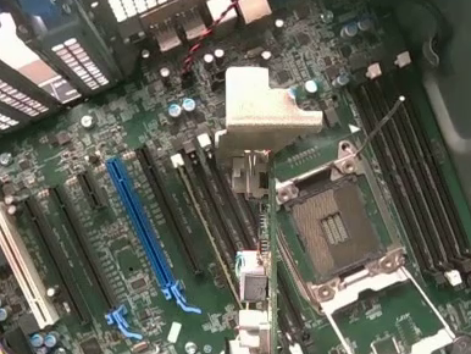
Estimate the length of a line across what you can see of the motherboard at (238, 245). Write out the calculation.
Physical size ≈ 30.7 cm
Edges: (30, 347), (444, 145)
Apparent size = sqrt((444 - 30)^2 + (347 - 145)^2) = 461 px
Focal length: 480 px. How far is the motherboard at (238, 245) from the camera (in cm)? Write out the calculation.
Distance from the camera = focal length * physical size / apparent size = 480 * 30.7 / 461 = 32.0 cm
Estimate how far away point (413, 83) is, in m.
0.318
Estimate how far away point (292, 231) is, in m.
0.321
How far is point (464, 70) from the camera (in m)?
0.277
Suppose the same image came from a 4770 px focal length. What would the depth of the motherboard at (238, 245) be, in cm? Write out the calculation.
Distance from the camera = focal length * physical size / apparent size = 4770 * 30.7 / 461 = 317.7 cm
